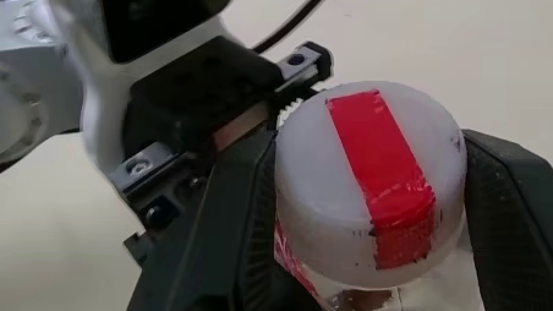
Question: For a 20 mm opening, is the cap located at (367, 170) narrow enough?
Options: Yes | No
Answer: No

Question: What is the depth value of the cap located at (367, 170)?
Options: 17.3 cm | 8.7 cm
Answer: 8.7 cm

